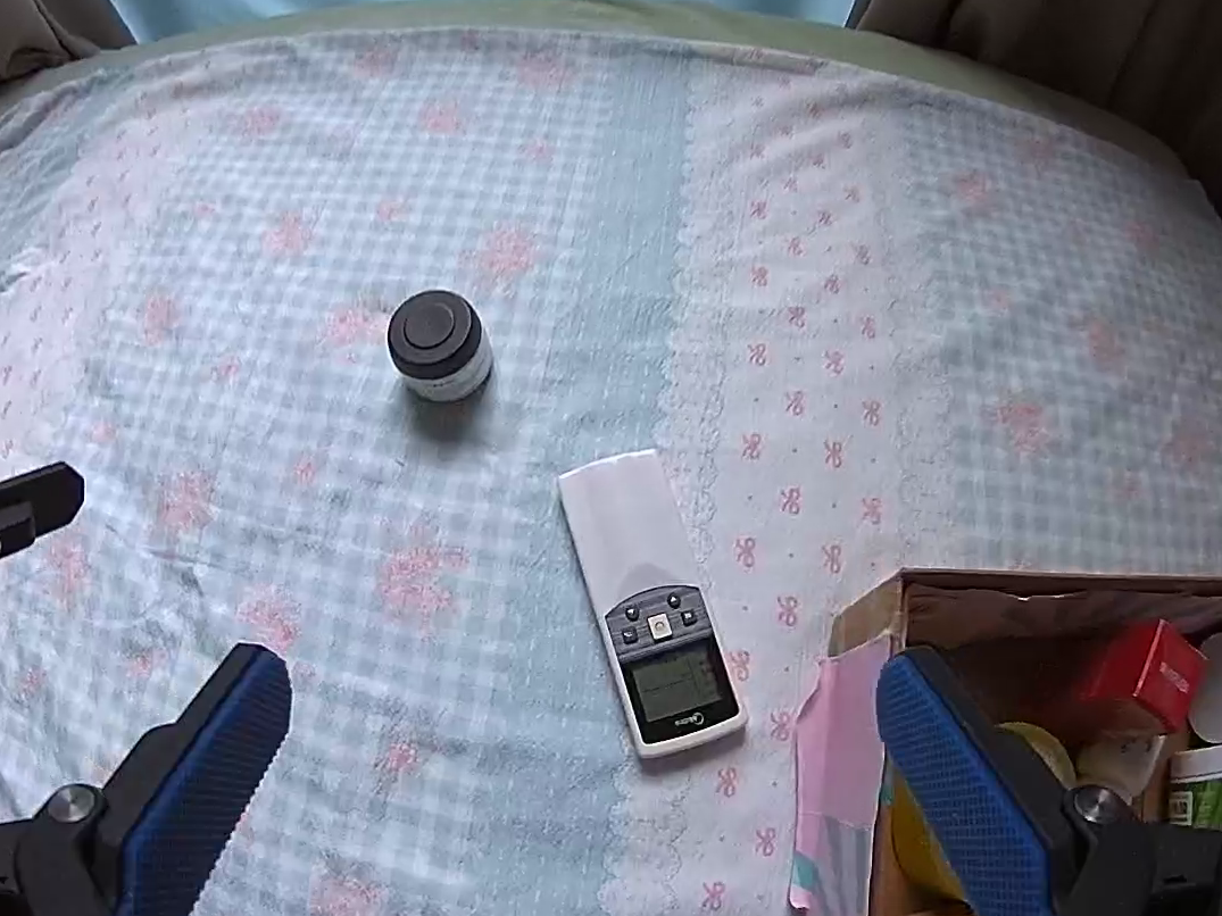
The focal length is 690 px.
In camera terms, the target is the remote at pixel 654,618: what left/right, up/down and forward/back move should the black-lidded jar at pixel 439,348 make to get there?
Answer:
right: 112 mm, down: 139 mm and back: 22 mm
When the red carton at pixel 1146,674 is moved over to the black-lidded jar, does it end up farther from the camera or closer to it?
Answer:
farther
So in this shot, is the black-lidded jar right or left of the red carton at pixel 1146,674?
Answer:
left
